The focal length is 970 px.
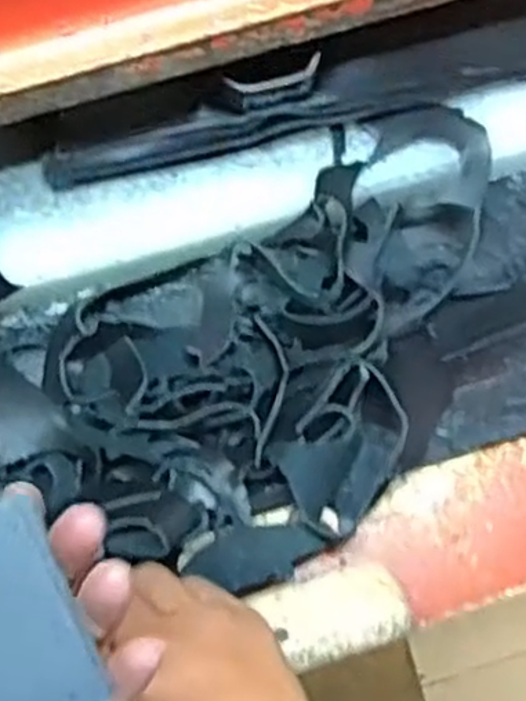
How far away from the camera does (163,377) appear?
18.78 inches

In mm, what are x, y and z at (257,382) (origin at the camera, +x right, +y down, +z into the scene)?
(-3, 17, 485)

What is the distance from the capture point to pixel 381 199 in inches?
20.91

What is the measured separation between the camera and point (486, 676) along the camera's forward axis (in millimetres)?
1429

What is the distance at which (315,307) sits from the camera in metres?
0.507

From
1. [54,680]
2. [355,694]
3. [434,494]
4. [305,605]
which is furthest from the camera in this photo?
[355,694]

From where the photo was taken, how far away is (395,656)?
1342 millimetres

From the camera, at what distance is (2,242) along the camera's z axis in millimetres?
493

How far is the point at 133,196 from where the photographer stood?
507 mm

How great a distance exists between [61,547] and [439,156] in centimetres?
31.5

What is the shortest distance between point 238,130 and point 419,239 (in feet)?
0.388

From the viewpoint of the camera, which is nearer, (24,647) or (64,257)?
(24,647)

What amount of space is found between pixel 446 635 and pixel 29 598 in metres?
1.218

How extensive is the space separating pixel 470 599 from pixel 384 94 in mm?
265

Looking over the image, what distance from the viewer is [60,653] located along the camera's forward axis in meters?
0.296

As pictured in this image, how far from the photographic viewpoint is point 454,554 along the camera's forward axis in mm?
476

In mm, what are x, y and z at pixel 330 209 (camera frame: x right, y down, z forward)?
(35, -72, 509)

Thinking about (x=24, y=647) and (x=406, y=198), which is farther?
(x=406, y=198)

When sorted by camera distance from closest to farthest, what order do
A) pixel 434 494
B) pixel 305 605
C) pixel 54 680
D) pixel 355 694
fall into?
1. pixel 54 680
2. pixel 305 605
3. pixel 434 494
4. pixel 355 694

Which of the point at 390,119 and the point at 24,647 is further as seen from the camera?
the point at 390,119

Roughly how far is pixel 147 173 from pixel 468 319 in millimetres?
187

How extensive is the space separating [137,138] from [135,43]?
63 mm

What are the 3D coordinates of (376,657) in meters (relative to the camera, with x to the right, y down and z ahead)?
(0.159, 0.429, 1.325)
